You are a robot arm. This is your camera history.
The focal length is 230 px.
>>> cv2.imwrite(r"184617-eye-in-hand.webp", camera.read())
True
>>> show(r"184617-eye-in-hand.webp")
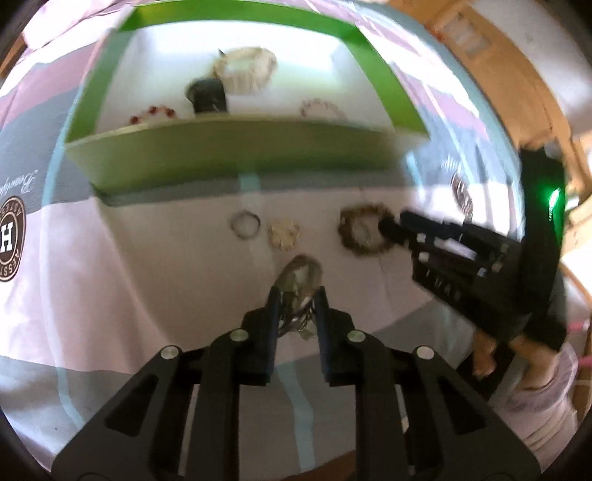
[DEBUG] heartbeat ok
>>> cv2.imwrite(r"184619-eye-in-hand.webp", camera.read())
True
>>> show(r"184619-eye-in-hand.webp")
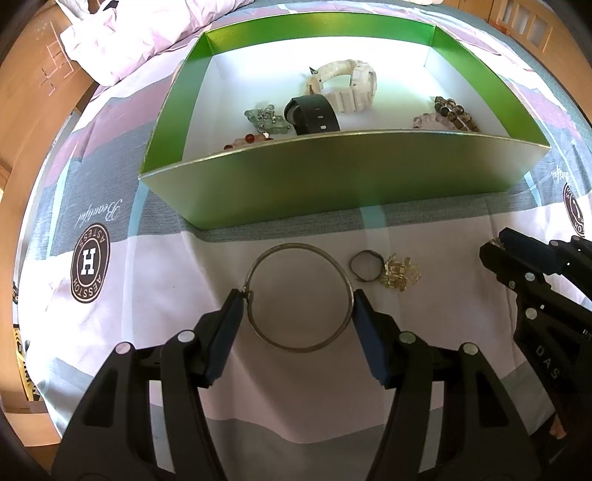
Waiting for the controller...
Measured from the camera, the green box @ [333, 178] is 11.1 cm away.
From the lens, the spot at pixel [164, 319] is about 13.3 cm away.
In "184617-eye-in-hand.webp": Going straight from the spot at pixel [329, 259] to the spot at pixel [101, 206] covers 18.6 cm.
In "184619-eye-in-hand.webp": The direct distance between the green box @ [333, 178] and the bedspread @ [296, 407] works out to 13.4 cm.
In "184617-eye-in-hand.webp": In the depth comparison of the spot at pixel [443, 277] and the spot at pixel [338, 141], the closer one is the spot at pixel [443, 277].
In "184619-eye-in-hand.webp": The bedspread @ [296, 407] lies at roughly 10.9 cm from the camera.
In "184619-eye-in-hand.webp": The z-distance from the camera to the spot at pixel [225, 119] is 19.1 cm.
